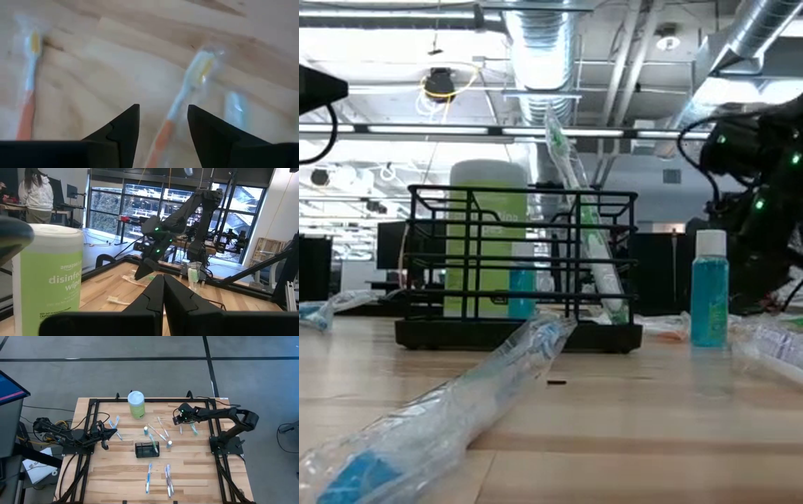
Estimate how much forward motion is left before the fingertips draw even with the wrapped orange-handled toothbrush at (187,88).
0.027 m.
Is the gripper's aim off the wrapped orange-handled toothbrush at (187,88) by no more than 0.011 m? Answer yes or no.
No.
